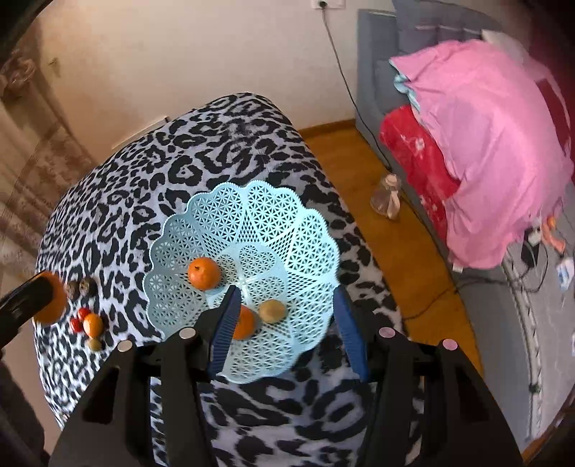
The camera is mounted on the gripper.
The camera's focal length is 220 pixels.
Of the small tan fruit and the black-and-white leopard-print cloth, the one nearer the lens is the small tan fruit.
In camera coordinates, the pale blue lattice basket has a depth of 26.5 centimetres.
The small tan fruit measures 3.0 centimetres across.
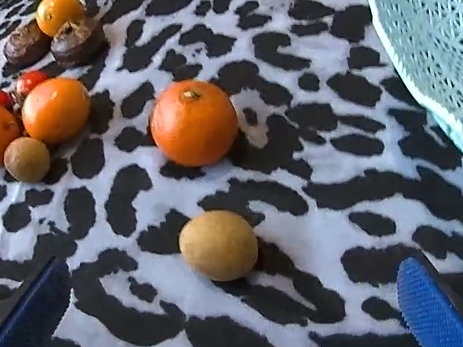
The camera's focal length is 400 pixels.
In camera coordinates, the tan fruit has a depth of 13.9 centimetres.
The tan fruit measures 2.8 centimetres across.
